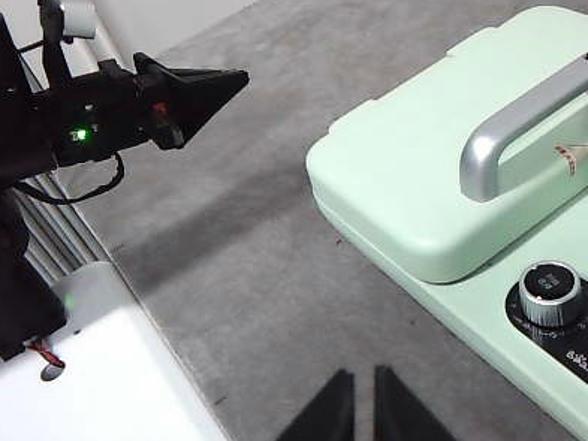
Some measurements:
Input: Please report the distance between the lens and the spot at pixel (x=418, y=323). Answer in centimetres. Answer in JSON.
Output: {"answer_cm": 45.8}
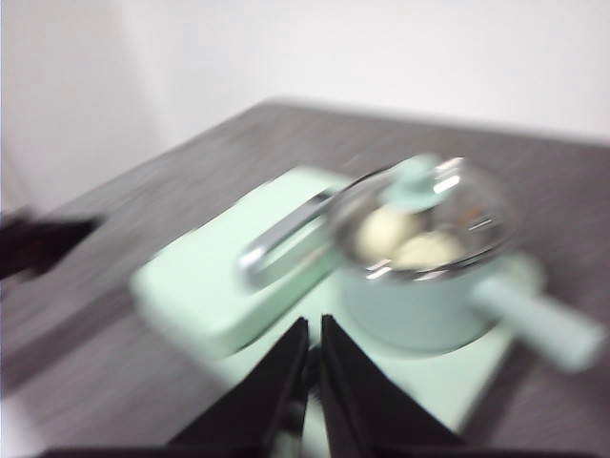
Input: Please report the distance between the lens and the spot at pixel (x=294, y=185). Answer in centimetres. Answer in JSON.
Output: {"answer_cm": 55.6}
